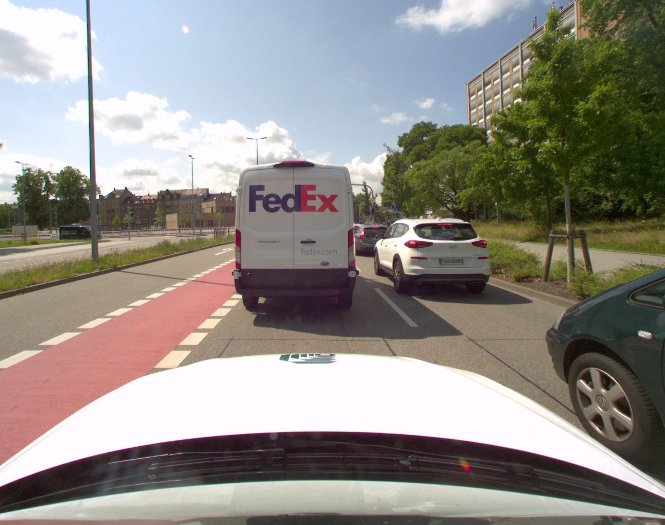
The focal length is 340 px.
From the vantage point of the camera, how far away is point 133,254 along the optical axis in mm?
13310

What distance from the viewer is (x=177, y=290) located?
783 cm

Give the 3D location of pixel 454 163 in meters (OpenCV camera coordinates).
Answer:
(10.89, -8.92, 31.26)

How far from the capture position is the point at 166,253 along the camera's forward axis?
15.8m

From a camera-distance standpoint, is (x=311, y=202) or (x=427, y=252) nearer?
(x=311, y=202)

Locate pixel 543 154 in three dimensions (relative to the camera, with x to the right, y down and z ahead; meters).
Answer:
(4.04, -2.09, 6.81)

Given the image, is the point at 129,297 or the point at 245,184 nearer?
the point at 245,184

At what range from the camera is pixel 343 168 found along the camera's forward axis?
5.46m

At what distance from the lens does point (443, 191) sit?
34.8 m

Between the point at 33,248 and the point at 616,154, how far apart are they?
34636 mm

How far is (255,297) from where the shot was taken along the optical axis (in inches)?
212

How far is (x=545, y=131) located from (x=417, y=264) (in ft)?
12.8

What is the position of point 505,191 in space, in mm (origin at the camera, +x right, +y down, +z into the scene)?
(8706, -3669, 17980)

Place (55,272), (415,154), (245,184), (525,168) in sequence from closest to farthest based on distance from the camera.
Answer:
1. (245,184)
2. (525,168)
3. (55,272)
4. (415,154)

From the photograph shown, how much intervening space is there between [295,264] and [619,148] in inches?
702

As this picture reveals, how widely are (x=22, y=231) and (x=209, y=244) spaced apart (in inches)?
2442

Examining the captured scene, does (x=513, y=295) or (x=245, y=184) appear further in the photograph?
(x=513, y=295)

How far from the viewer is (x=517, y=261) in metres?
9.87

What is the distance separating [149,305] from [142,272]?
514 centimetres

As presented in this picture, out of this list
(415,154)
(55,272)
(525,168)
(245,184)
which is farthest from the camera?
(415,154)

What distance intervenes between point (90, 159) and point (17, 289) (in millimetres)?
5888

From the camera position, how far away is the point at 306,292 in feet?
17.7

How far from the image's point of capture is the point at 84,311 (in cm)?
598
